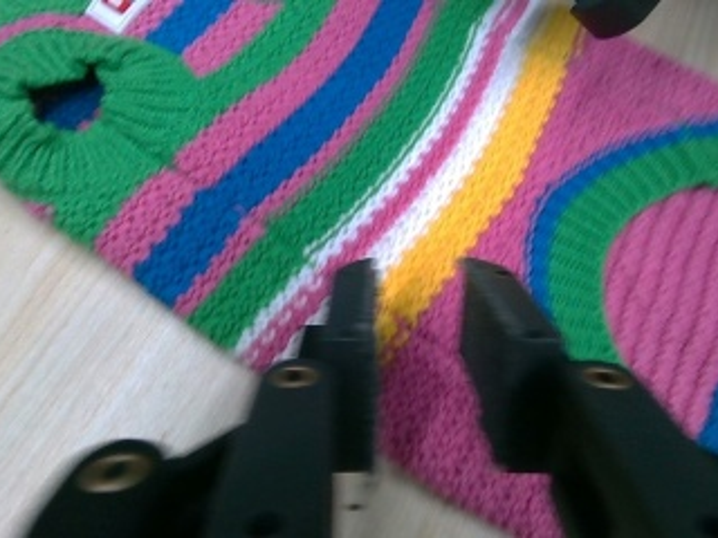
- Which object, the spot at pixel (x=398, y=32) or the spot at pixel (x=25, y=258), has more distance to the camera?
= spot at pixel (x=398, y=32)
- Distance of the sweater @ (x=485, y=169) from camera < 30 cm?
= Yep
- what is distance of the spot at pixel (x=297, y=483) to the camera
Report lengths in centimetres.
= 5.1
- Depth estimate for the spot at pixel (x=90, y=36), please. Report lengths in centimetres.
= 15.2
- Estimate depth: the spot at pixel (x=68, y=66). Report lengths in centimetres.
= 14.6
